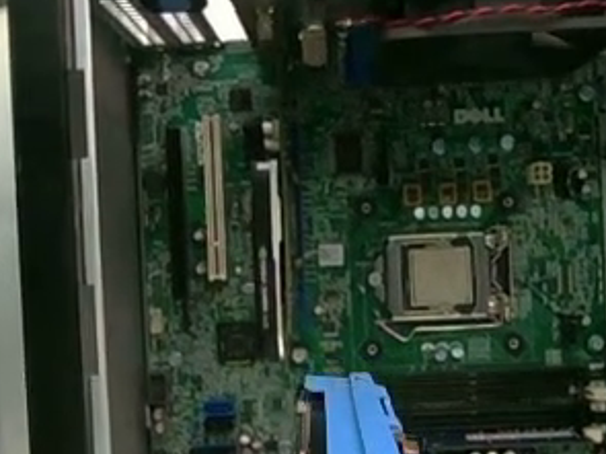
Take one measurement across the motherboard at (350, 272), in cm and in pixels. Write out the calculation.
True size: about 24.3 cm
Opposite edges: (145, 277), (605, 267)
Size in pixels = sqrt((605 - 145)^2 + (277 - 267)^2) = 460 px
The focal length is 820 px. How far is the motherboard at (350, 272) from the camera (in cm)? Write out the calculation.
Depth = focal length * true size / size in pixels = 820 * 24.3 / 460 = 43.3 cm
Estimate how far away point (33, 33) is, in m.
0.278
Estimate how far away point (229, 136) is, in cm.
42.9
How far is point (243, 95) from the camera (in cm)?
42.8
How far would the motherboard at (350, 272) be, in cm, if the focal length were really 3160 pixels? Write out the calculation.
Depth = focal length * true size / size in pixels = 3160 * 24.3 / 460 = 166.9 cm
